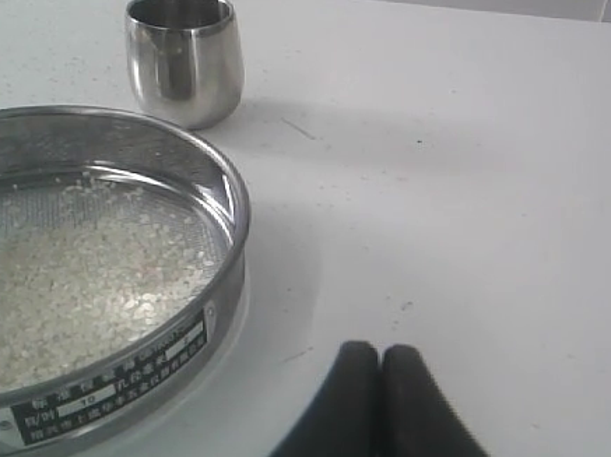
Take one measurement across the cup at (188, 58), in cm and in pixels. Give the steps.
Physical size: about 7.6 cm
Endpoints: (128, 63), (242, 55)
Size in pixels = sqrt((242 - 128)^2 + (63 - 55)^2) = 114 px
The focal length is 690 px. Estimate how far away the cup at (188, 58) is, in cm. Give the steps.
Distance from the camera = focal length * physical size / size in pixels = 690 * 7.6 / 114 = 46.0 cm
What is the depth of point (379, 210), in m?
0.435
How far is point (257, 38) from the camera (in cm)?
63.5
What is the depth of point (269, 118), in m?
0.521
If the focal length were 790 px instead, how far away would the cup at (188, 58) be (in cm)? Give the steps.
Distance from the camera = focal length * physical size / size in pixels = 790 * 7.6 / 114 = 52.7 cm
